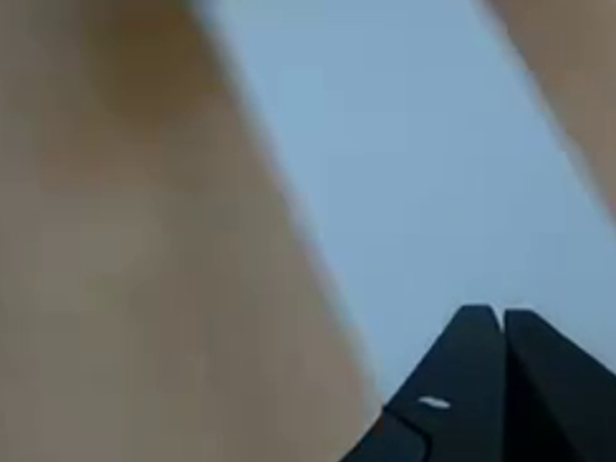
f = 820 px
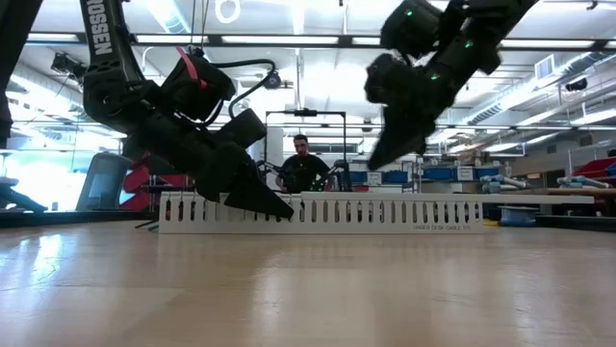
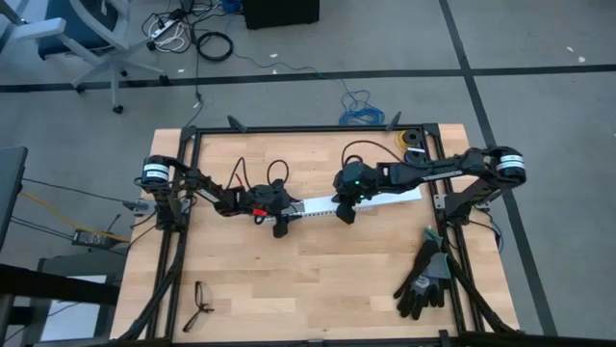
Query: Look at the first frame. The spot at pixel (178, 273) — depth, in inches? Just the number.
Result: 8.8
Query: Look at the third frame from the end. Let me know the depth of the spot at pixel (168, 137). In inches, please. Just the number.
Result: 9.3
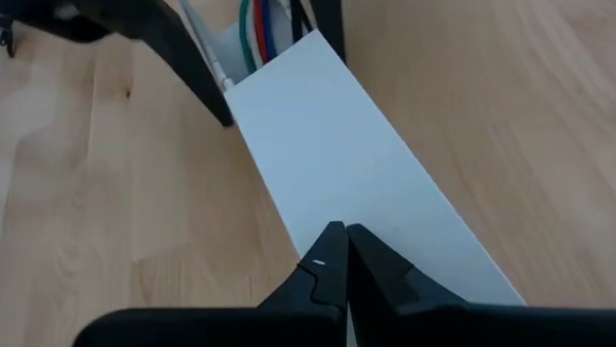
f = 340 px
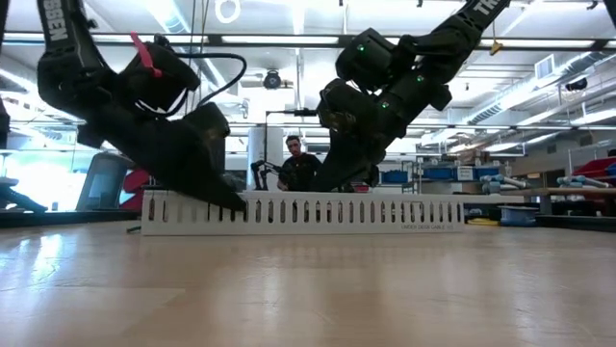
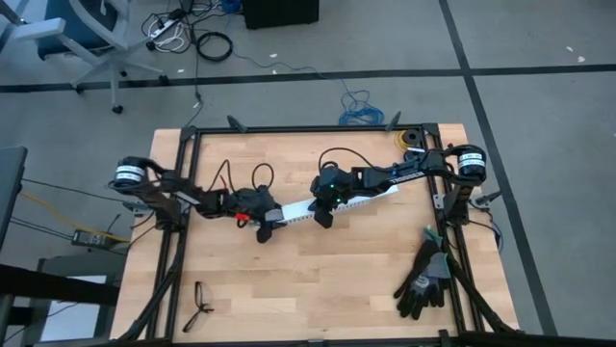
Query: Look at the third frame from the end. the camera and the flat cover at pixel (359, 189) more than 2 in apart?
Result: yep
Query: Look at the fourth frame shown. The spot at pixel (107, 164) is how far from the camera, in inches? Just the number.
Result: 7.2
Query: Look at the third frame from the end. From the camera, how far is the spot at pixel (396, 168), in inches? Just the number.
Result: 4.2
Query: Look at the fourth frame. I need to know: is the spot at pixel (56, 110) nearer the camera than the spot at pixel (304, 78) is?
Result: nope
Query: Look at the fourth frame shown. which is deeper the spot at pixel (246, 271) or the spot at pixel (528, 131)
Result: spot at pixel (246, 271)
